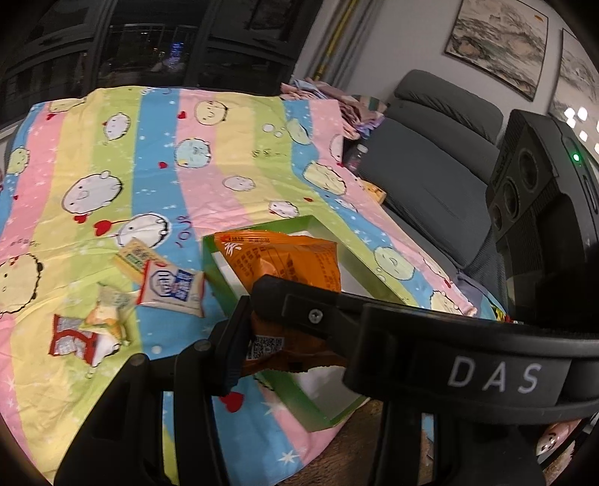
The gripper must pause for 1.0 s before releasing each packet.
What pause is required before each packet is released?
1.0 s
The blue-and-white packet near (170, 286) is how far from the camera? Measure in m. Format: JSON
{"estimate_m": 0.266}
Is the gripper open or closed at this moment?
The gripper is closed around an orange packet.
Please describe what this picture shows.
A black gripper holds an orange packet over a green-edged box on a striped cloth with cartoon animals, with several small packets lying to the left and a dark grey sofa in the background.
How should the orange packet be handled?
It should be held with gentle pressure so that the wrapper and its contents are not crushed.
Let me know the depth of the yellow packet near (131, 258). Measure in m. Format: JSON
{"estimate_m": 0.274}
